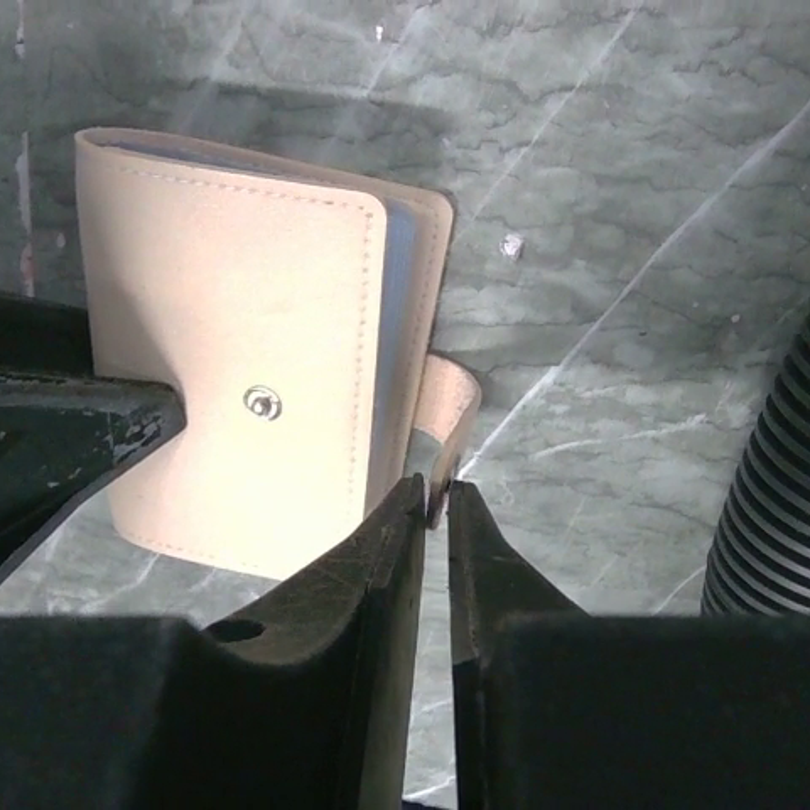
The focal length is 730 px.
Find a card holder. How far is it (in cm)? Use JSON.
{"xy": [262, 257], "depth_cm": 14.7}
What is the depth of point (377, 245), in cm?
14.2
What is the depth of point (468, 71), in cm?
15.4
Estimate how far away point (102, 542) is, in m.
0.229
